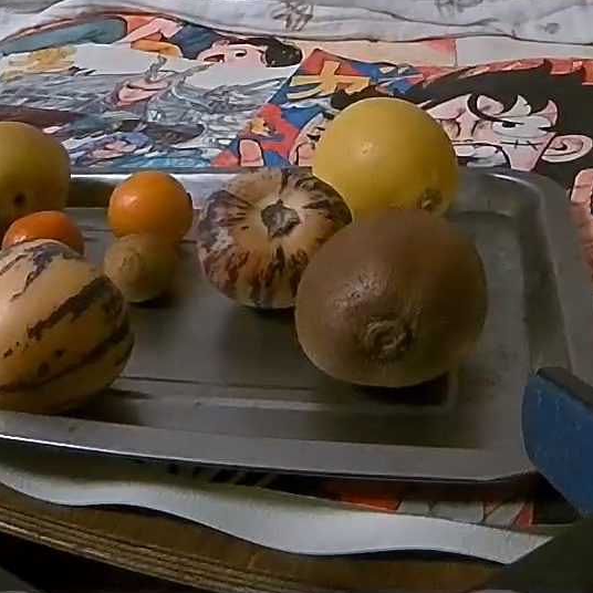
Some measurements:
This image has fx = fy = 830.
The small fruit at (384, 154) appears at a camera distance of 0.317 m.
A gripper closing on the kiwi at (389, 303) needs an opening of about 0.055 m.
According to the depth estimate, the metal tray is 0.259 m from the camera.
